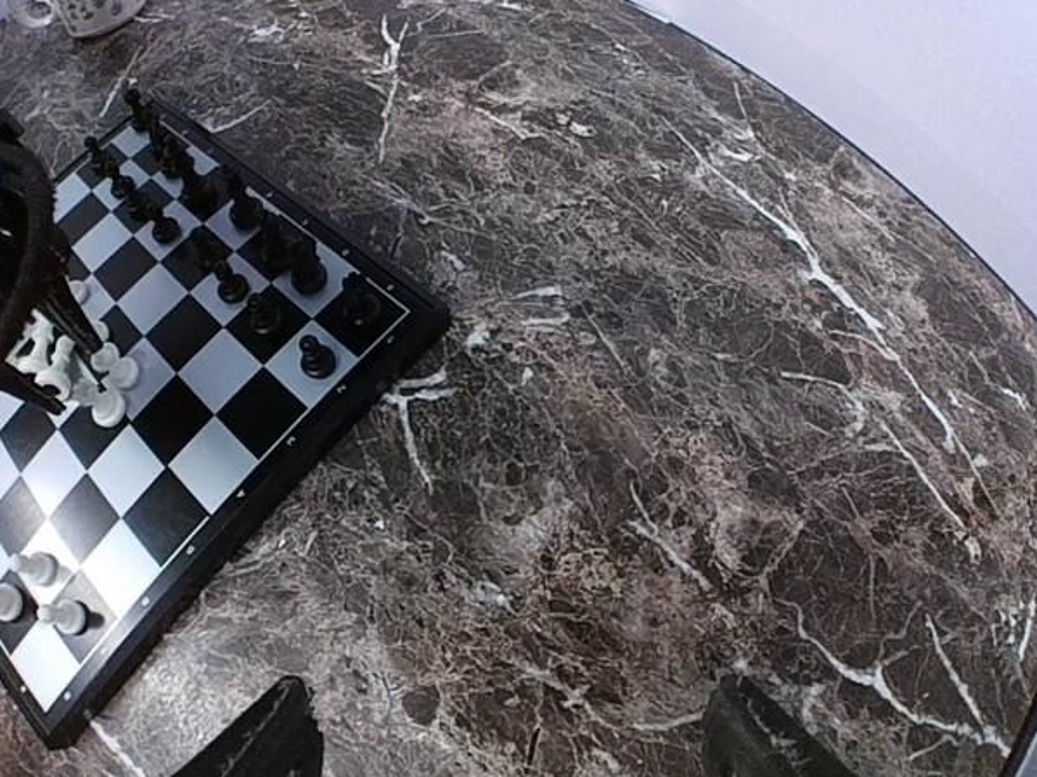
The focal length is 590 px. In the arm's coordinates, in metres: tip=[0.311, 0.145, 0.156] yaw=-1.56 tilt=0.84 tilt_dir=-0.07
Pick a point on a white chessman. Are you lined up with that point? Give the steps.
White chessman: at (66, 616)
Going straight down, the gripper lands at: (480, 672)
Gap right in the picture ≈ -0.181 m
Gap up in the picture ≈ 0.005 m
Picture right, in the arm's axes = (cos(yaw), sin(yaw)) = (cos(-1.56), sin(-1.56)) = (0.011, -1.000)
Picture up, in the arm's axes = (-sin(yaw), cos(yaw)) = (1.000, 0.011)
Move = gap right * picture right + gap up * picture up = -0.181 * (0.011, -1.000) + 0.005 * (1.000, 0.011) = (0.003, 0.181) m
New position = tip + move = (0.311, 0.145) + (0.003, 0.181) = (0.314, 0.326) m
Length of the move = sqrt(0.003^2 + 0.181^2) = 0.181 m
Lined up (within 0.02 m)? 0.181 >= 0.02, so no
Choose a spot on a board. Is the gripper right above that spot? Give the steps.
Board: at (142, 504)
Going straight down, the gripper lands at: (480, 672)
Gap right in the picture ≈ -0.151 m
Gap up in the picture ≈ 0.061 m
Picture right, in the arm's axes = (cos(yaw), sin(yaw)) = (cos(-1.56), sin(-1.56)) = (0.011, -1.000)
Picture up, in the arm's axes = (-sin(yaw), cos(yaw)) = (1.000, 0.011)
Move = gap right * picture right + gap up * picture up = -0.151 * (0.011, -1.000) + 0.061 * (1.000, 0.011) = (0.059, 0.152) m
New position = tip + move = (0.311, 0.145) + (0.059, 0.152) = (0.370, 0.297) m
Length of the move = sqrt(0.059^2 + 0.152^2) = 0.163 m
Lined up (within 0.02 m)? 0.163 >= 0.02, so no
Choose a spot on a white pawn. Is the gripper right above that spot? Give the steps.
White pawn: at (38, 566)
Going straight down, the gripper lands at: (480, 672)
Gap right in the picture ≈ -0.203 m
Gap up in the picture ≈ 0.025 m
Picture right, in the arm's axes = (cos(yaw), sin(yaw)) = (cos(-1.56), sin(-1.56)) = (0.011, -1.000)
Picture up, in the arm's axes = (-sin(yaw), cos(yaw)) = (1.000, 0.011)
Move = gap right * picture right + gap up * picture up = -0.203 * (0.011, -1.000) + 0.025 * (1.000, 0.011) = (0.023, 0.203) m
New position = tip + move = (0.311, 0.145) + (0.023, 0.203) = (0.334, 0.348) m
Length of the move = sqrt(0.023^2 + 0.203^2) = 0.204 m
Lined up (within 0.02 m)? 0.204 >= 0.02, so no
